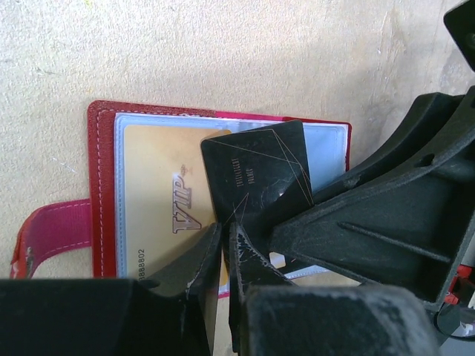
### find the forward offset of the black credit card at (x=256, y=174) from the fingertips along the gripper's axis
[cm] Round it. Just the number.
2

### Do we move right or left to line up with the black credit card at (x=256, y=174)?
right

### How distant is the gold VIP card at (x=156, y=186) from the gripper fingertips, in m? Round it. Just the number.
0.04

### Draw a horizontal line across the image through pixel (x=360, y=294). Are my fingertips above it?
yes

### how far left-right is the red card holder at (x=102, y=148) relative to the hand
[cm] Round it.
5 to the left

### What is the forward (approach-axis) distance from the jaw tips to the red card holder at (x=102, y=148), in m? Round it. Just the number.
0.01

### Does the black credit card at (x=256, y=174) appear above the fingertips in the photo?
yes

